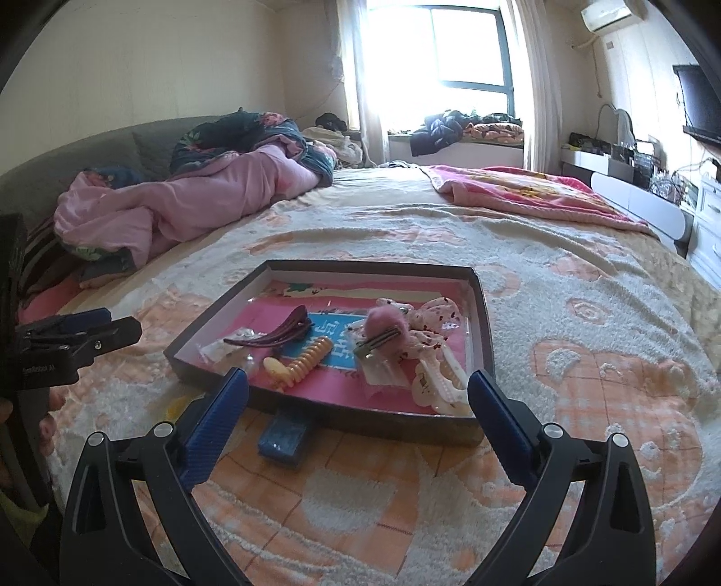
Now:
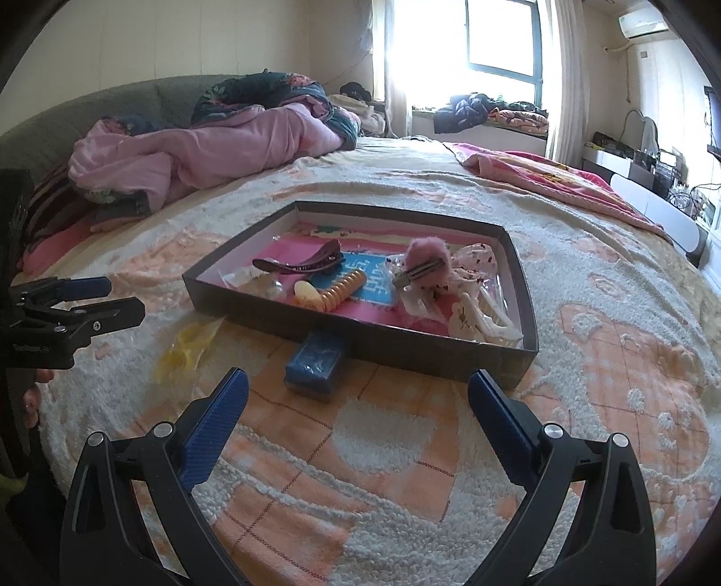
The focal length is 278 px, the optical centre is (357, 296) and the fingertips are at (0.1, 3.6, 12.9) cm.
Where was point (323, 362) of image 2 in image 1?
[289, 440]
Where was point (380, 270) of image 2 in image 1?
[347, 333]
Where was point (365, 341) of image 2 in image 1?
[329, 415]
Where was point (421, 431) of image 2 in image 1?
[381, 495]
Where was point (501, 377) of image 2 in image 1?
[461, 439]
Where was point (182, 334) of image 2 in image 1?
[170, 409]
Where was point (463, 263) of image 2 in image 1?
[427, 321]
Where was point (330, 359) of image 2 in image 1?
[295, 436]
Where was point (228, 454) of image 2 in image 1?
[217, 518]
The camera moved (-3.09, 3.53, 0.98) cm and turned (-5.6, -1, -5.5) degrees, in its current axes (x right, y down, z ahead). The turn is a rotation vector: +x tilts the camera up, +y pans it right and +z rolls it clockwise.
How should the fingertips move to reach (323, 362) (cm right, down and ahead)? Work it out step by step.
Same point in image 1: (289, 440)
Lens distortion: too large to triangulate
Depth by eye ≈ 16.6 cm
Right of the camera ≈ -2.1 cm
Down from the camera ≈ 4.1 cm
From the fingertips = (right, down, depth) - fingertips = (-2.1, 4.1, 16.6) - (0.1, 3.6, 12.9) = (-2.2, 0.5, 3.7) cm
Between the fingers? no
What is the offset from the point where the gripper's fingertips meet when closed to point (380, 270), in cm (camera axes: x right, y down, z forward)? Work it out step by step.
Same point in image 1: (347, 333)
Lens distortion: small
With the camera's turn undone = (347, 333) rotated by (5.6, 1, 5.5) degrees = (350, 305)
Shift in y = 305 - 270 = 35 px
Pixels from centre = 305 - 296 = 9 px
Depth = (focal length * move down - pixels from centre * move ahead) / shift = (278 * 3.53 - 9 * 0.98) / 35 = (981.34 - 8.82) / 35 = 972.52 / 35 = 27.8 cm
Right of the camera = (x - centre x) * depth / focal length = (380 - 357) * 27.8 / 278 = 2.3 cm
Down from the camera = (y - centre y) * depth / focal length = (270 - 296) * 27.8 / 278 = -2.6 cm
From the fingertips = (right, down, depth) - fingertips = (2.3, -2.6, 27.8) - (0.1, 3.6, 12.9) = (2.2, -6.2, 14.9) cm
Between the fingers? no
